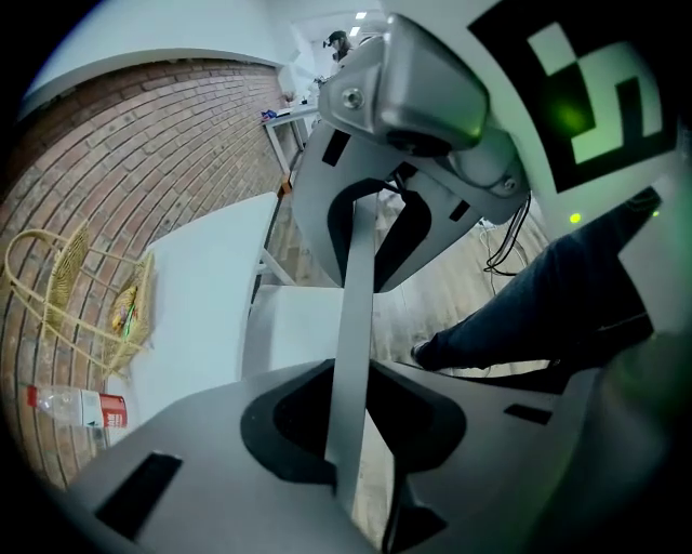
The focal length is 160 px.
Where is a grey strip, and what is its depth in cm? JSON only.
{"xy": [354, 303], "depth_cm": 9.9}
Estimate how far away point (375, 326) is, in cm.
89.9
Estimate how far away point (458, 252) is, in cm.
103.8
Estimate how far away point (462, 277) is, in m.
0.952
